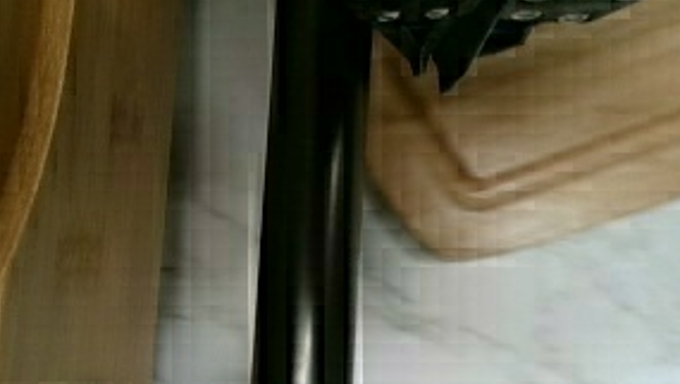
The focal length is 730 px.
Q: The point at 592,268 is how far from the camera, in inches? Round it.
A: 9in
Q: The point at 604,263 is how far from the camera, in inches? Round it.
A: 9in
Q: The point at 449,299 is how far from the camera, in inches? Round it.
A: 9in
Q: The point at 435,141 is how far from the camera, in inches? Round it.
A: 9in
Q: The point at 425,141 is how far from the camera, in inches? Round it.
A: 9in
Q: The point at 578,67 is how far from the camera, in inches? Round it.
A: 9in
